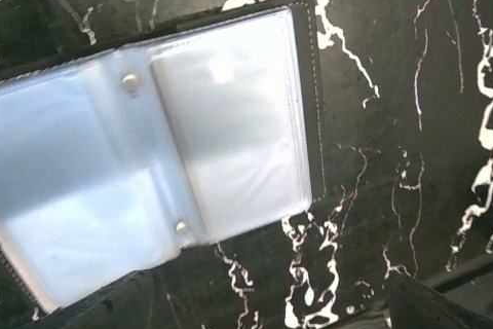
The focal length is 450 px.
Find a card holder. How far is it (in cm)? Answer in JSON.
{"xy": [124, 156], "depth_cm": 18.0}
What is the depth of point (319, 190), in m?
0.242
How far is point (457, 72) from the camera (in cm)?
23.5
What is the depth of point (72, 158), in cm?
17.2
